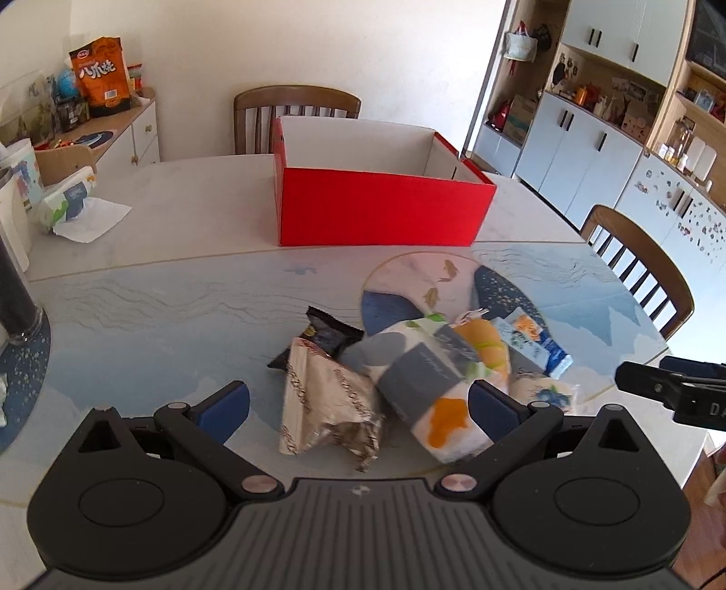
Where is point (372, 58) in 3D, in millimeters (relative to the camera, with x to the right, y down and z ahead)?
(51, -889, 1001)

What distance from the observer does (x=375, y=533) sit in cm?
4.7

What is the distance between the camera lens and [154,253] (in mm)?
362

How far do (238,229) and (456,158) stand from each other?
34.1cm

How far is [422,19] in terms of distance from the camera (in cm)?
90.4

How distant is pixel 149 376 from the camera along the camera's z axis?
255 mm

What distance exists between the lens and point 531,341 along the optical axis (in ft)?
1.050

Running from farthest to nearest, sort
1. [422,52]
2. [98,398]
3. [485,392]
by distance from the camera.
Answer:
1. [422,52]
2. [98,398]
3. [485,392]

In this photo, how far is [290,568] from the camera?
39 millimetres

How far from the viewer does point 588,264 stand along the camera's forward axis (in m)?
0.537

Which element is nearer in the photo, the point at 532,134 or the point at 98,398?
the point at 98,398

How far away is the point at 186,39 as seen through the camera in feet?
2.458

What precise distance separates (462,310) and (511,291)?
100 millimetres

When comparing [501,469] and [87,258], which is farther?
[87,258]

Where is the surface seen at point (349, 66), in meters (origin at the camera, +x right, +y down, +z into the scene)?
(-0.034, -0.849, 1.009)

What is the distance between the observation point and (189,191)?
46.9 centimetres

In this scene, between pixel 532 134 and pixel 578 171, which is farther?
pixel 532 134

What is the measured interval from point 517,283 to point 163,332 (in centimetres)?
44.4

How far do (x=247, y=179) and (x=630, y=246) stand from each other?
3.276 feet

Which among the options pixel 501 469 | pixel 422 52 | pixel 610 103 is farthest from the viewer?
pixel 610 103

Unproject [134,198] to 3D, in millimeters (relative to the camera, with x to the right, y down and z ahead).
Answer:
(-357, -166, 437)

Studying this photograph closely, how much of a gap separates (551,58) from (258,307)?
311.6 cm

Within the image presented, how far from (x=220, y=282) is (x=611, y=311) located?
57.7 centimetres
